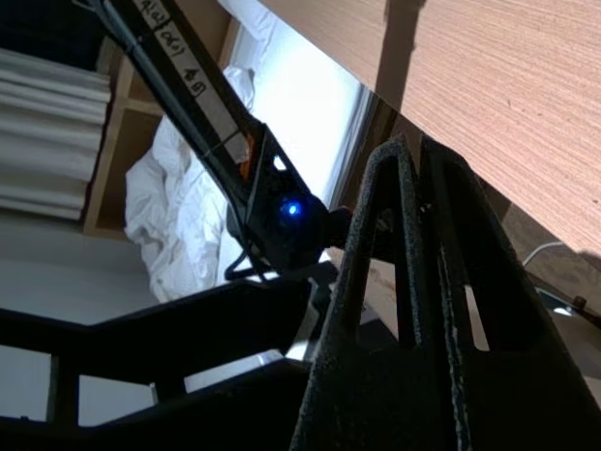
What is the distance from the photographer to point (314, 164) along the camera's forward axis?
152.4 centimetres

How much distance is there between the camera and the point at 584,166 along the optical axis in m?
0.389

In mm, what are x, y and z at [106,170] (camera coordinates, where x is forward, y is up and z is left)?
(2502, 215, 742)

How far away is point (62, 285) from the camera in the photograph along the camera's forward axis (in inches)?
94.65

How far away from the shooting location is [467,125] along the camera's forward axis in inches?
20.24

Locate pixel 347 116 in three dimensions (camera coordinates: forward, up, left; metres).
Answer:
(1.395, 0.245, -0.108)

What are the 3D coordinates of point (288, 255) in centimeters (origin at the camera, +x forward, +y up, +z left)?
(56.8, -2.6, 0.9)

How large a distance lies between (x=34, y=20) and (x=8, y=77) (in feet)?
0.924

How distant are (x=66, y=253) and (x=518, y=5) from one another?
7.731 feet

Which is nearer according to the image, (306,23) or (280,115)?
(306,23)

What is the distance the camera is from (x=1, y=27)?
2384 millimetres

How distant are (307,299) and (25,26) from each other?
96.20 inches

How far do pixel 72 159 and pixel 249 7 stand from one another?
932 millimetres

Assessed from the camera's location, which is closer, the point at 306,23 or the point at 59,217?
the point at 306,23

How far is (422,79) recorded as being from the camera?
23.55 inches

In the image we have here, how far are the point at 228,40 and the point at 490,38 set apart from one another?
6.717 ft

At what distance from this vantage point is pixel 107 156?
2.472 m

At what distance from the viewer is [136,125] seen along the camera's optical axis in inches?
96.44

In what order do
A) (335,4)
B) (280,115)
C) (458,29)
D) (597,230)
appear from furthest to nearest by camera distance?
1. (280,115)
2. (335,4)
3. (458,29)
4. (597,230)

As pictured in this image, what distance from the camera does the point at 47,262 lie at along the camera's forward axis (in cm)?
247.7

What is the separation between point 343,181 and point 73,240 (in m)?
1.561

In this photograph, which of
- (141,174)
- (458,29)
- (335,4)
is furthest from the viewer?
(141,174)
